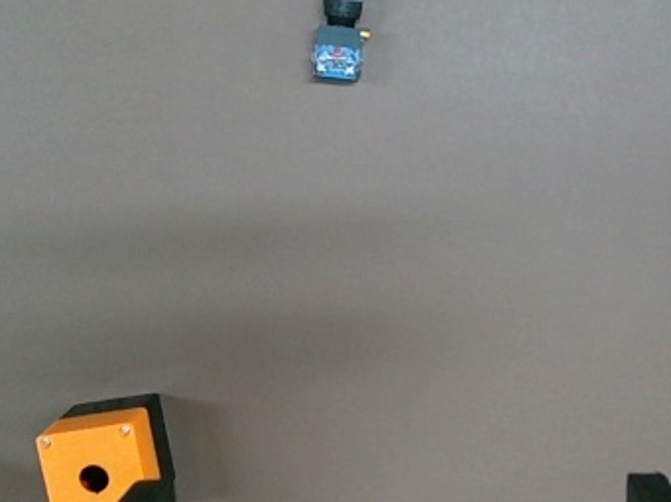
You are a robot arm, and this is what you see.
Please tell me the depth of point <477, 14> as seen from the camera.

57.6 centimeters

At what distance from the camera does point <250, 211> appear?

62.2 centimeters

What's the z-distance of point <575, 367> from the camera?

62.0 centimeters

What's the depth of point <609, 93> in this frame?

57.6 centimeters

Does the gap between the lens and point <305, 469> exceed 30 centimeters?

Yep

